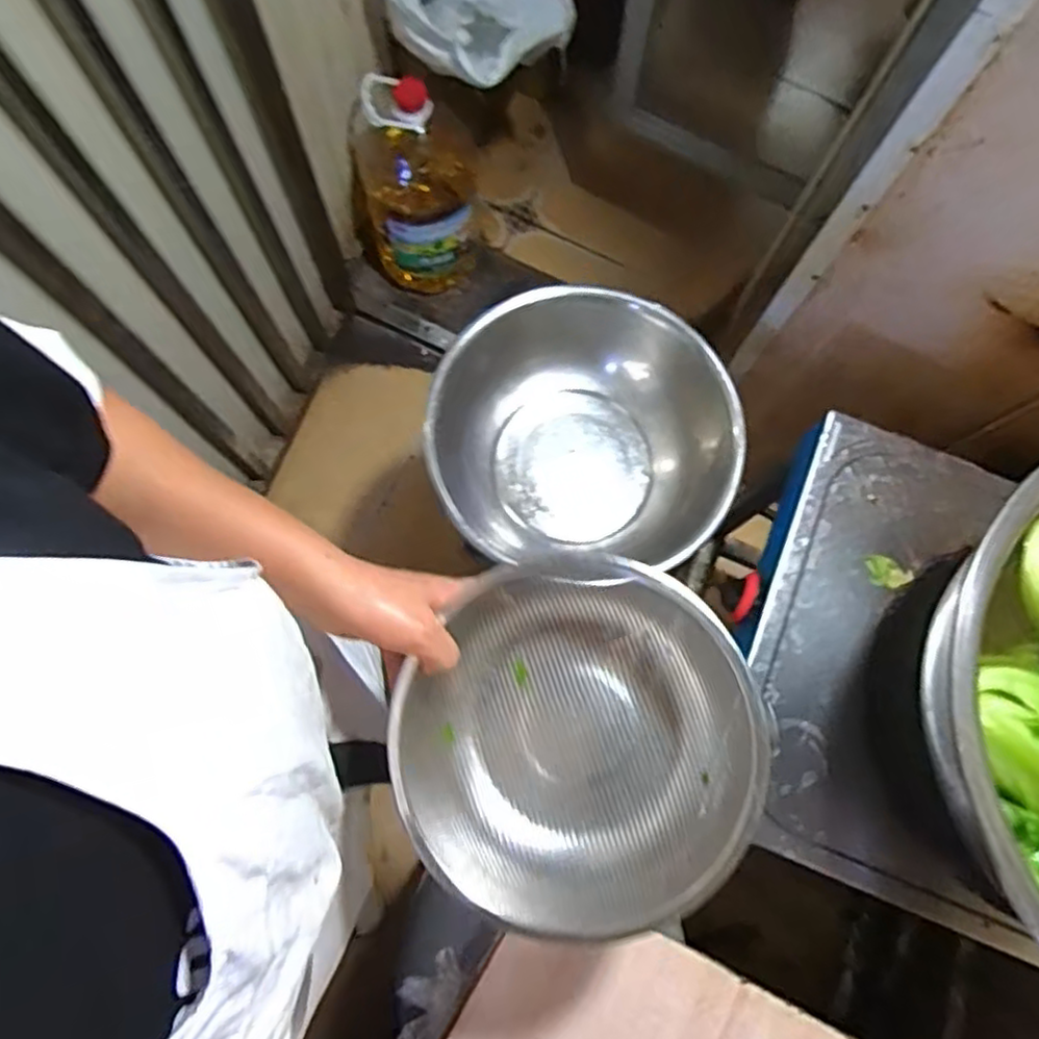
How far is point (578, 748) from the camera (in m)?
0.419
